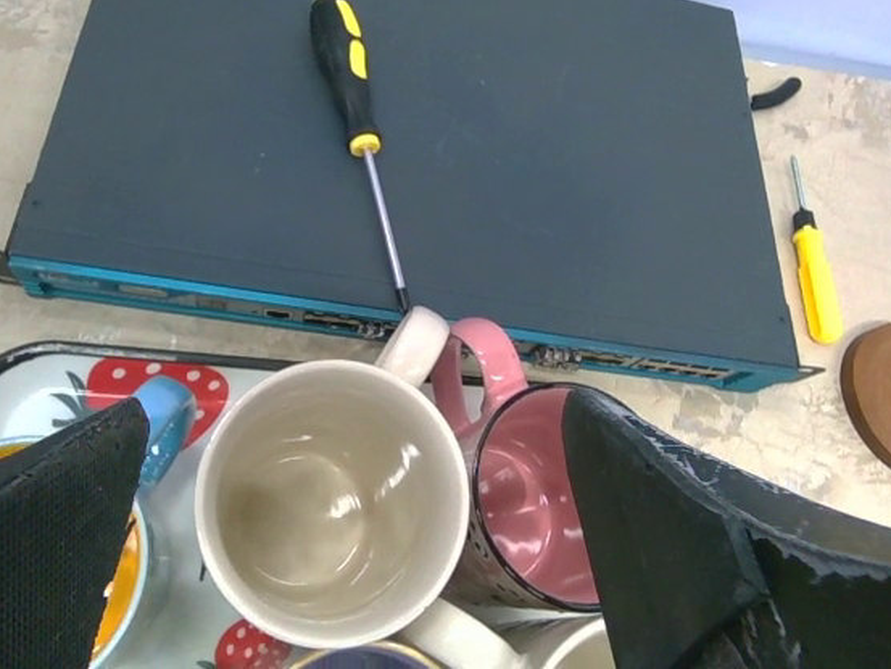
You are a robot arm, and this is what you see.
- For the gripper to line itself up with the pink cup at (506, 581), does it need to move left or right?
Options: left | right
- right
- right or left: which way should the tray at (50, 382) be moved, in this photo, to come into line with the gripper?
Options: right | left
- right
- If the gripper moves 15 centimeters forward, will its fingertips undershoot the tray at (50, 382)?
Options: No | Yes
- No
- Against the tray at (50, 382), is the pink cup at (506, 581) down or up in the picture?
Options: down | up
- down
